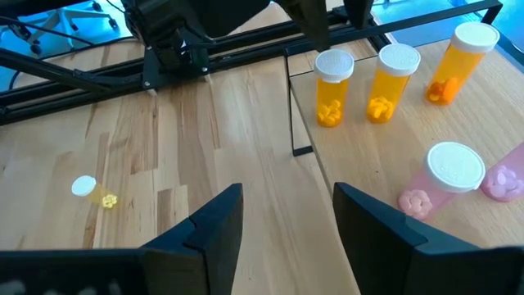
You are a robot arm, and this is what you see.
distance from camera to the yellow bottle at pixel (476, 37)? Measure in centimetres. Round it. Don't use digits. Eighteen centimetres
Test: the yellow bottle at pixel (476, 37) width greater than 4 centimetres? No
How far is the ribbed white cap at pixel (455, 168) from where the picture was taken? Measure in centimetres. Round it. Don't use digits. Thirteen centimetres
